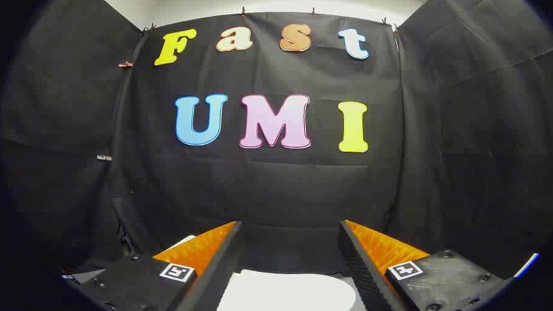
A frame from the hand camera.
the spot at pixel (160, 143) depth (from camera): 1013 millimeters
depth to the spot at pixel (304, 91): 1009 millimeters
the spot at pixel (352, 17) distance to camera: 1108 millimeters
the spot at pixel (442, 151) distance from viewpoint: 733 millimeters
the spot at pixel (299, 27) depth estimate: 1090 millimeters
